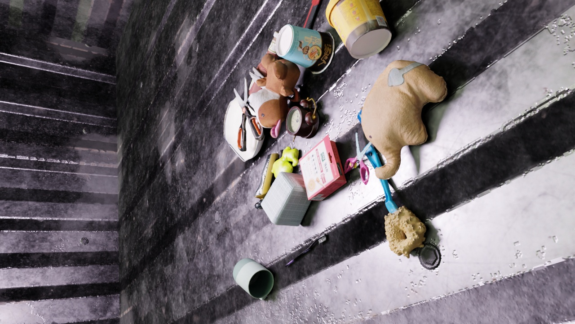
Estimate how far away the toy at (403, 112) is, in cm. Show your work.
Edges: (426, 64), (377, 177)
Actual span across the line of sight ≈ 23.6 cm
Apparent span = √((426 − 377)² + (177 − 64)²) = 123 px
Focal length ≈ 410 px
Distance from the camera = focal length × actual span ÷ apparent span = 410 × 23.6 ÷ 123 = 78.7 cm
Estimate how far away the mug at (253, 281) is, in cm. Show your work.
Edges: (236, 263), (270, 291)
Actual span across the line of sight ≈ 12.6 cm
Apparent span = √((270 − 236)² + (291 − 263)²) = 44 px
Distance from the camera = focal length × actual span ÷ apparent span = 410 × 12.6 ÷ 44 = 117.4 cm
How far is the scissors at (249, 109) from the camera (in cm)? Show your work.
Edges: (245, 78), (241, 150)
Actual span across the line of sight ≈ 22.2 cm
Apparent span = √((245 − 241)² + (150 − 78)²) = 72 px
Distance from the camera = focal length × actual span ÷ apparent span = 410 × 22.2 ÷ 72 = 126.4 cm
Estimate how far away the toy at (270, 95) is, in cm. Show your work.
Edges: (275, 54), (275, 138)
Actual span across the line of sight ≈ 22.3 cm
Apparent span = 138 − 54 = 84 px
Distance from the camera = focal length × actual span ÷ apparent span = 410 × 22.3 ÷ 84 = 108.8 cm
